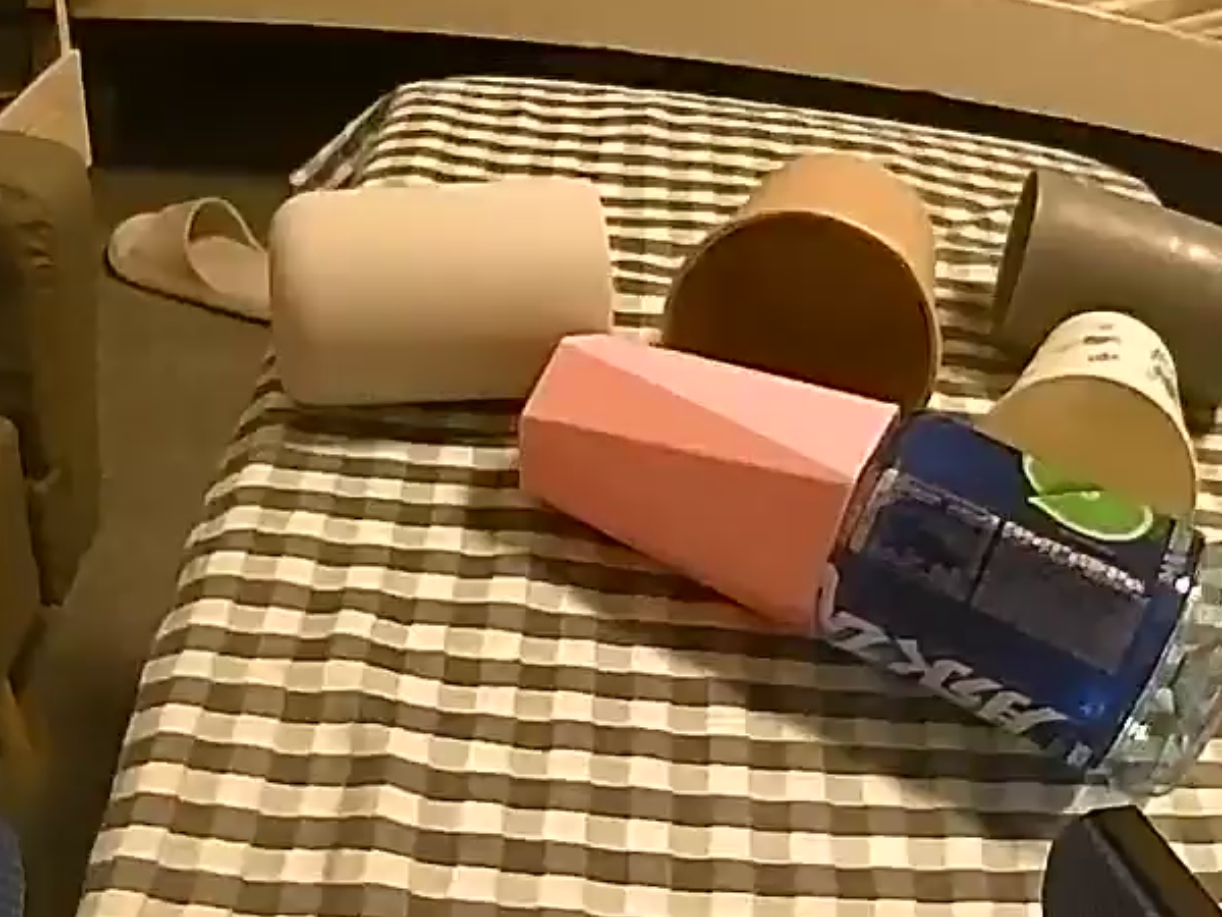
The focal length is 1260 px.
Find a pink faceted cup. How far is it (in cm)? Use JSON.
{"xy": [703, 475], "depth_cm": 32.2}
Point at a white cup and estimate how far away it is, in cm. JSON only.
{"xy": [438, 292], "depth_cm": 36.7}
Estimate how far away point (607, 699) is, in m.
0.320
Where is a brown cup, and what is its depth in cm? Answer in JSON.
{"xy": [811, 282], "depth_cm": 37.3}
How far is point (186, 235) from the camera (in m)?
1.347
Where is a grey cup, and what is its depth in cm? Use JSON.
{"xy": [1141, 272], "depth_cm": 40.7}
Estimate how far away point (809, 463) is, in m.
0.309
